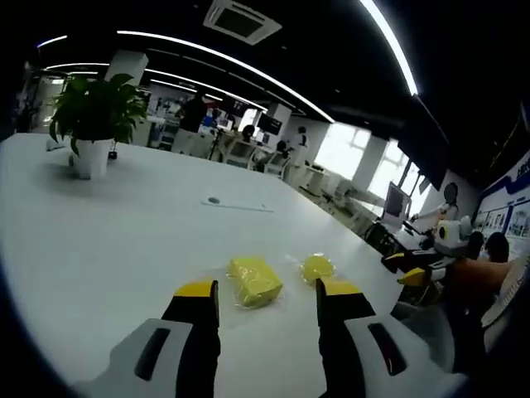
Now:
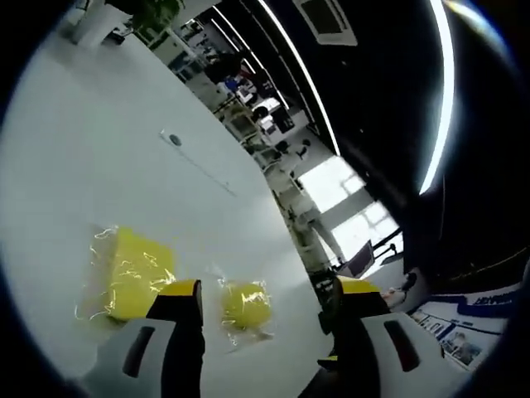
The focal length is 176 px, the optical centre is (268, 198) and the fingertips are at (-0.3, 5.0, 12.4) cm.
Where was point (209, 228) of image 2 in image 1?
[271, 238]
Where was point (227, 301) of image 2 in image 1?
[303, 274]
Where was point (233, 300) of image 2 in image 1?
[307, 272]
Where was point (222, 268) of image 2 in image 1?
[292, 255]
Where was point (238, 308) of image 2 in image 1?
[311, 275]
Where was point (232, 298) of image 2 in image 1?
[305, 271]
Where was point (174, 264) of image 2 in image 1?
[265, 260]
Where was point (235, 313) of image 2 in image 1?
[311, 277]
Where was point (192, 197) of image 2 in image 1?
[250, 227]
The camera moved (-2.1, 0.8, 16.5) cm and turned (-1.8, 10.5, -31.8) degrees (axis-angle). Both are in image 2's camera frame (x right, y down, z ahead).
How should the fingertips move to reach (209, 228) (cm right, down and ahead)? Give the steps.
Match in image 1: (271, 238)
Lens distortion: too large to triangulate
Estimated depth ≈ 32.7 cm
Right of the camera ≈ -11.6 cm
Down from the camera ≈ 5.8 cm
From the fingertips = (right, down, depth) - fingertips = (-11.6, 5.8, 32.7) - (-0.3, 5.0, 12.4) = (-11.3, 0.8, 20.3) cm
Between the fingers? no
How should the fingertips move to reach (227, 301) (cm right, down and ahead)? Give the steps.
Match in image 1: (303, 274)
Lens distortion: too large to triangulate
Estimated depth ≈ 24.3 cm
Right of the camera ≈ -6.6 cm
Down from the camera ≈ 16.5 cm
From the fingertips = (right, down, depth) - fingertips = (-6.6, 16.5, 24.3) - (-0.3, 5.0, 12.4) = (-6.3, 11.5, 11.9) cm
Between the fingers? no
